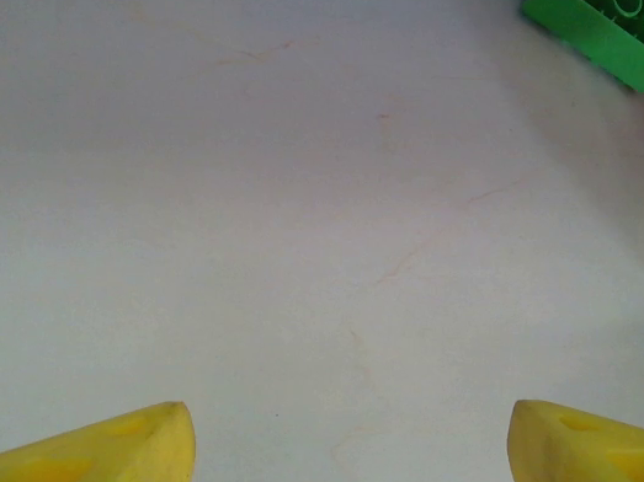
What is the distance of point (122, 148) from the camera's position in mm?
158

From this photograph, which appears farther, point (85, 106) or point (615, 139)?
point (615, 139)

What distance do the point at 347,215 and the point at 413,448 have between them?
84 millimetres

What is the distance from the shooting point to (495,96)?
186 mm

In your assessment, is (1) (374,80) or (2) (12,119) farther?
(1) (374,80)

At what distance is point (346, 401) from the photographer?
16.3 centimetres

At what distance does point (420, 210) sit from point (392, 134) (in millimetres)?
30

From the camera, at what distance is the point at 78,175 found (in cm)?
15.5

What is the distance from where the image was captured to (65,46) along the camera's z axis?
0.520ft

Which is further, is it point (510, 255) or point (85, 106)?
point (510, 255)

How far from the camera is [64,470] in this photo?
7.4cm

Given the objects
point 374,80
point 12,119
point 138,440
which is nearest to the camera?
point 138,440

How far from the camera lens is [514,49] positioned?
190mm

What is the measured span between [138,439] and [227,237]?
9.1 centimetres

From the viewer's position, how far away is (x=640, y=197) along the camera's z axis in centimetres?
19.4

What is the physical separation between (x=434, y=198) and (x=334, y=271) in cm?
4.6

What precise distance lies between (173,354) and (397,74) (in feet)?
0.413

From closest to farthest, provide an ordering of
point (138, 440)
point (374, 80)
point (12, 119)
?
point (138, 440) < point (12, 119) < point (374, 80)

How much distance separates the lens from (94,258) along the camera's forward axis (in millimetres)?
153

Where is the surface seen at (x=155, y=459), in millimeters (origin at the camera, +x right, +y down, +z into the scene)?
(-27, 35, 79)

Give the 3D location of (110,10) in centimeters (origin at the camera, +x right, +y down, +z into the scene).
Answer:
(-7.0, -7.6, 16.2)

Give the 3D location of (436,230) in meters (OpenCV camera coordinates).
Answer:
(0.042, -0.004, 0.176)

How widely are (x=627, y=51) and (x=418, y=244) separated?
0.111m
